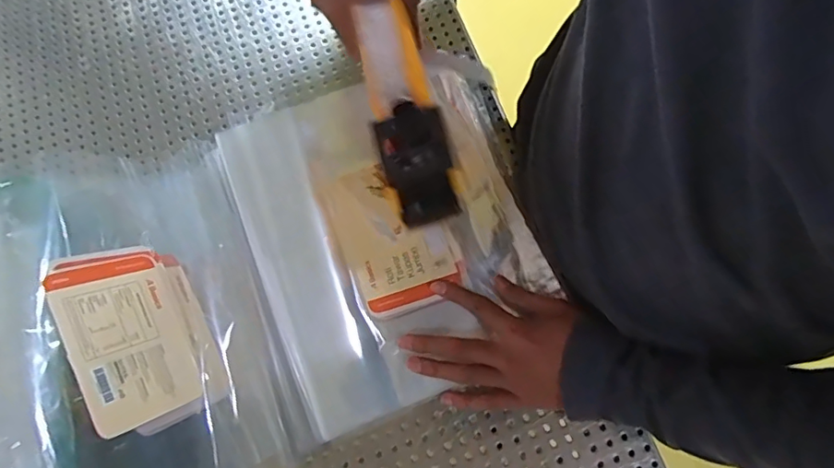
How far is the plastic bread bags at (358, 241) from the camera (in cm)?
49.5
